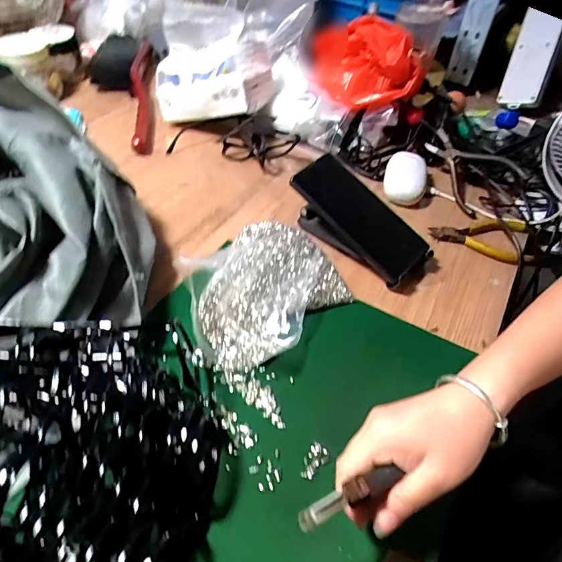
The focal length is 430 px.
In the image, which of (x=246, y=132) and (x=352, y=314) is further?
(x=246, y=132)

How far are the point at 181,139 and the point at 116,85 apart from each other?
0.22 metres

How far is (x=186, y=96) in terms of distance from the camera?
0.64 meters

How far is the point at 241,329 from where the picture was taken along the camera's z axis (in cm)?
41.5

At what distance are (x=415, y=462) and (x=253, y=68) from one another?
535 mm

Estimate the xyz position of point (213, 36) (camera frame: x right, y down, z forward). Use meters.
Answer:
(-0.095, -0.344, 0.611)

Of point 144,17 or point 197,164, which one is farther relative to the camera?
point 144,17

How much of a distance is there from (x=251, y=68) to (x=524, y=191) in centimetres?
41.3

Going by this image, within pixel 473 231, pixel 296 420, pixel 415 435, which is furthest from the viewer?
pixel 473 231

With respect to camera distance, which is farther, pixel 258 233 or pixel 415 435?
pixel 258 233

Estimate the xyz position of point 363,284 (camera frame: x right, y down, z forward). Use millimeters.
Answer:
(94, 4, 496)

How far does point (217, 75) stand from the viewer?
60.6cm

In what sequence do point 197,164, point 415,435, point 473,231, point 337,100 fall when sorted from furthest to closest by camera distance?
point 337,100 > point 197,164 > point 473,231 > point 415,435

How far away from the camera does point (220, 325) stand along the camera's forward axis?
42.1cm

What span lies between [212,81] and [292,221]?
24.0 centimetres

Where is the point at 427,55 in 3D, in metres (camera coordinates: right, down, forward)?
(0.289, -0.445, 0.858)

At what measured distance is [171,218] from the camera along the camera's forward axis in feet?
1.79

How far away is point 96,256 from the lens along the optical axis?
0.40m

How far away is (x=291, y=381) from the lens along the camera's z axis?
390 mm

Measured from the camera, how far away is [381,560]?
297mm

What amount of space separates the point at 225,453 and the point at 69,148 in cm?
33.7

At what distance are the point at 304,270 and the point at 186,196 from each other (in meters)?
0.22

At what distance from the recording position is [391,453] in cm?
27.4
